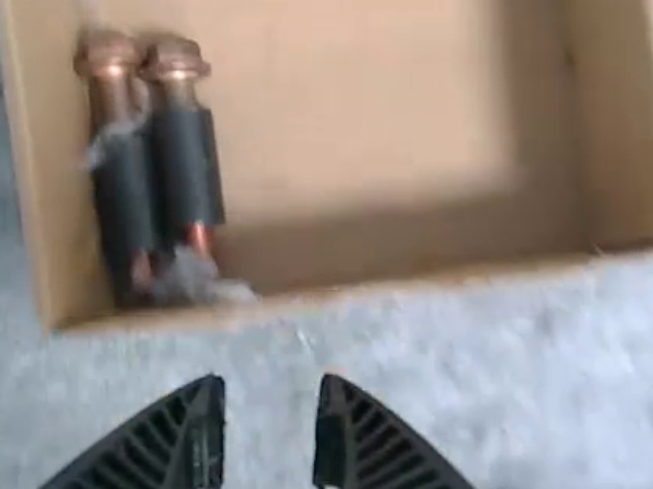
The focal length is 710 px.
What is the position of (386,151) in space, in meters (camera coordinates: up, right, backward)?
(0.028, 0.018, -0.218)

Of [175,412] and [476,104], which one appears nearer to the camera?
[175,412]

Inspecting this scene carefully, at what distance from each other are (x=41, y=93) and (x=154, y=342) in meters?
0.082

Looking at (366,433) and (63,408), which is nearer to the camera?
(366,433)

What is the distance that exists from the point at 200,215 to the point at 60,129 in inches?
1.73

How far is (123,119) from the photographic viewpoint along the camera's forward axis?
8.09 inches

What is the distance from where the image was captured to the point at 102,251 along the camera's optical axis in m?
0.203

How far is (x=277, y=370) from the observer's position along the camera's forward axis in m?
0.217

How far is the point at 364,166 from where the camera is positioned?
0.716 feet

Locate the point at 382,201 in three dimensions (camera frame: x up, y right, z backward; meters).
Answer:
(0.013, 0.017, -0.218)

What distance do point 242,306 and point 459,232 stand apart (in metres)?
0.075

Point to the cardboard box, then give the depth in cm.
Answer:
[639, 77], 18.1 cm

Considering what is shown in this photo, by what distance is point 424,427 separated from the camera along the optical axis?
0.216 metres

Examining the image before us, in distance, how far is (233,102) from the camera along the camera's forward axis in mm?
220

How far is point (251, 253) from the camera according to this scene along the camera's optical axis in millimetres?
217

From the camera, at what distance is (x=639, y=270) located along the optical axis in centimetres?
21.7

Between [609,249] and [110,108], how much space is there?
14.8 centimetres
